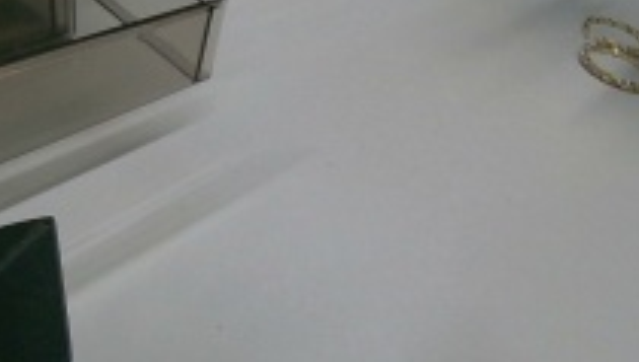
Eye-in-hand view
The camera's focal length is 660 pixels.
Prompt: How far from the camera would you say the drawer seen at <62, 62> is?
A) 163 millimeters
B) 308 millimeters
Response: A

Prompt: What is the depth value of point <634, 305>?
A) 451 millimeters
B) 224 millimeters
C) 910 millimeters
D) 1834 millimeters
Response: B

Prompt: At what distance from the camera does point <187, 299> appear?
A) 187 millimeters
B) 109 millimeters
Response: A

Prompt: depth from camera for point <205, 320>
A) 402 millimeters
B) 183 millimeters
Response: B

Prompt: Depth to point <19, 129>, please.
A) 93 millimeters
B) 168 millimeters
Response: B

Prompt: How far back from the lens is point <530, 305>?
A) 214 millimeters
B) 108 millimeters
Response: A

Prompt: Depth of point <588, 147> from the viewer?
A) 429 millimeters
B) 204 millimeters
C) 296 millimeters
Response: C

